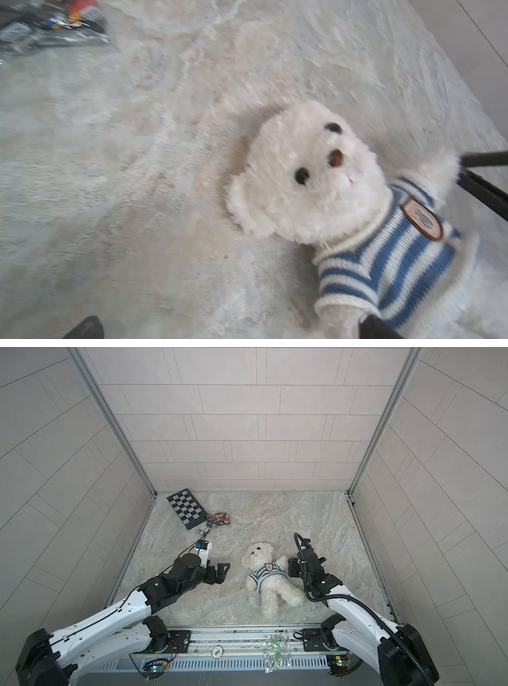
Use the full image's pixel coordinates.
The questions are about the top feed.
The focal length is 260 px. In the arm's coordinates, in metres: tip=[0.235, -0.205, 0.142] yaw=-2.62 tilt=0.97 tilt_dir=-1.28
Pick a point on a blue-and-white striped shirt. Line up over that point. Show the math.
Blue-and-white striped shirt: at (394, 266)
Where the gripper would land: (170, 324)
Error right in the image ≈ 0.162 m
Error up in the image ≈ 0.037 m
Image right, in the arm's axes = (cos(yaw), sin(yaw)) = (cos(-2.62), sin(-2.62)) = (-0.867, -0.498)
Image up, in the arm's axes = (-sin(yaw), cos(yaw)) = (0.498, -0.867)
Move = error right × image right + error up × image up = 0.162 × (-0.867, -0.498) + 0.037 × (0.498, -0.867) = (-0.122, -0.113) m
New position = tip + move = (0.235, -0.205) + (-0.122, -0.113) = (0.113, -0.318) m
Distance to move = √((-0.122)² + (-0.113)²) = 0.166 m
Lined up already (within 0.02 m)? 0.166 ≥ 0.02, so no
